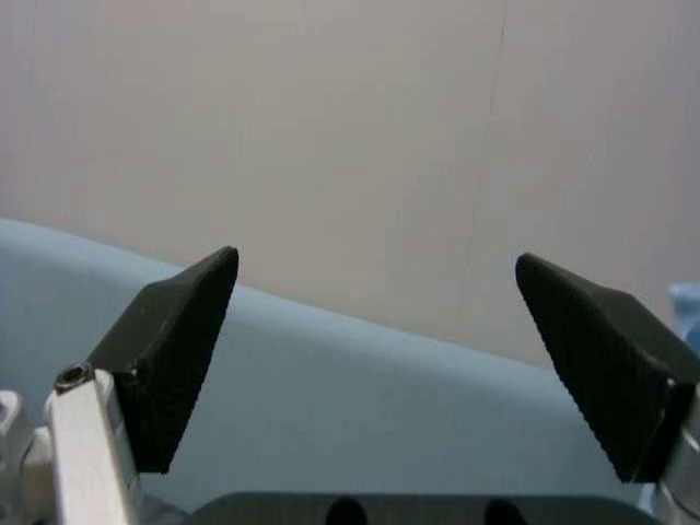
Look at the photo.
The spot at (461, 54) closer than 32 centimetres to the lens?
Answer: Nope
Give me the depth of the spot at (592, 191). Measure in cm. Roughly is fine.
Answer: 41 centimetres
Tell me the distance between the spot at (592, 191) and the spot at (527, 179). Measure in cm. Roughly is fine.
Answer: 7 centimetres
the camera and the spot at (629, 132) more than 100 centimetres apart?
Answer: Nope
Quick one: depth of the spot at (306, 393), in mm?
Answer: 379 millimetres
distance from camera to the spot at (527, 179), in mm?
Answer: 417 millimetres
